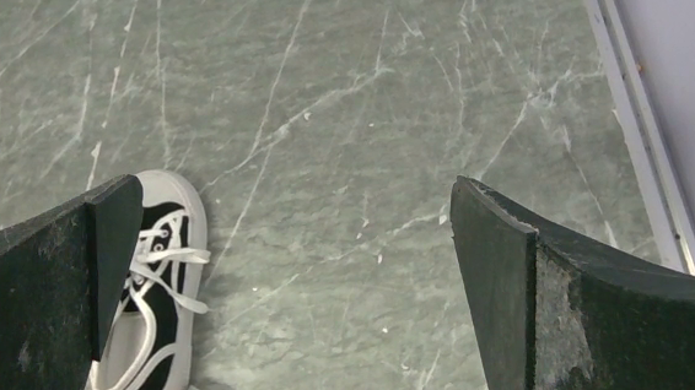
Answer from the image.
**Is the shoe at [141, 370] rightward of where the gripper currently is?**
No

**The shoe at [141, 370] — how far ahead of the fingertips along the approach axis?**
Around 4.4 cm

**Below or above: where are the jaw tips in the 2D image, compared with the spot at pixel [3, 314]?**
Above

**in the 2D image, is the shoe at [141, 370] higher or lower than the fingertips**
Lower

